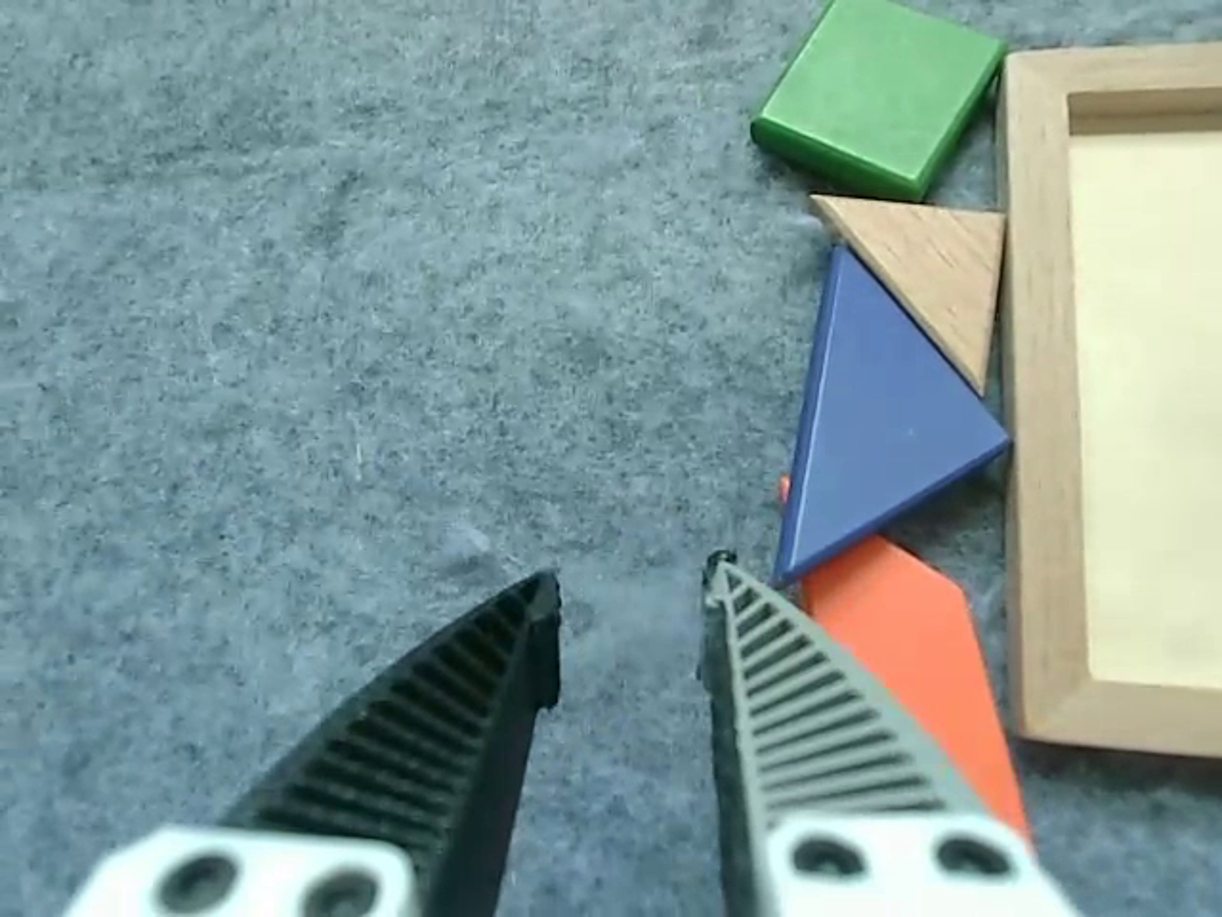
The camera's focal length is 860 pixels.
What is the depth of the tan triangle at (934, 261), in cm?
15.3
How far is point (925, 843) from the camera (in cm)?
7.5
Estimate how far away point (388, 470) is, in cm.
17.0
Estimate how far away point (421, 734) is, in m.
0.095
